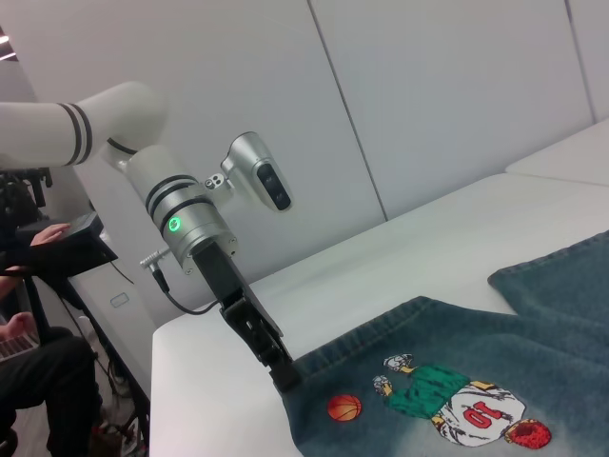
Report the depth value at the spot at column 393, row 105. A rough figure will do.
91 centimeters
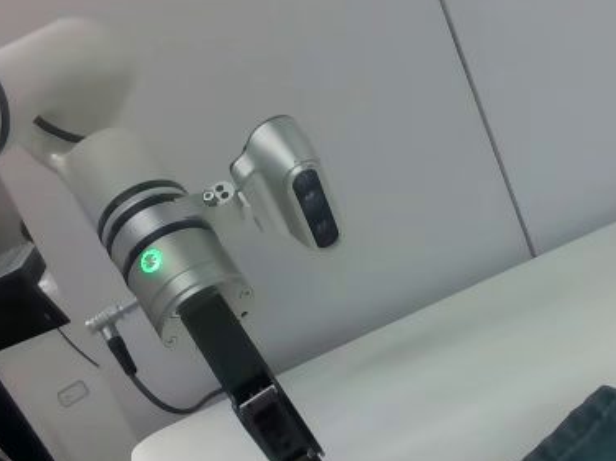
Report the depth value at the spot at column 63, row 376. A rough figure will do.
152 centimeters
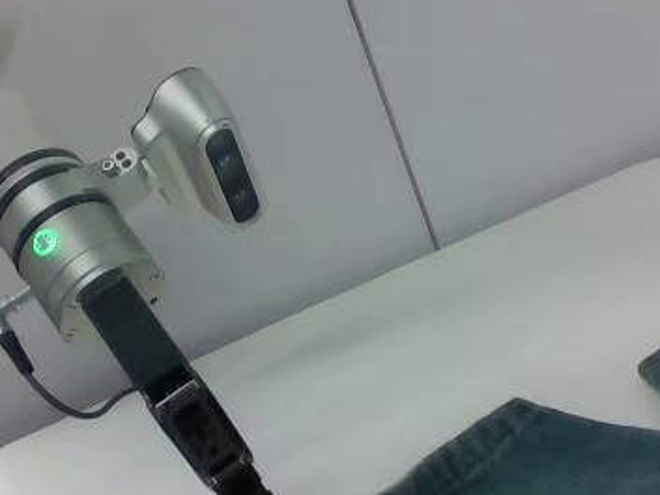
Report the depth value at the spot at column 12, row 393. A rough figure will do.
89 centimeters
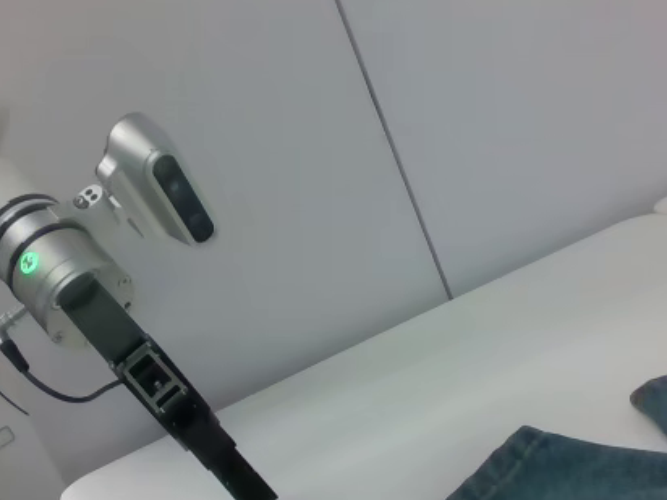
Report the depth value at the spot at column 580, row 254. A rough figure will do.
93 centimeters
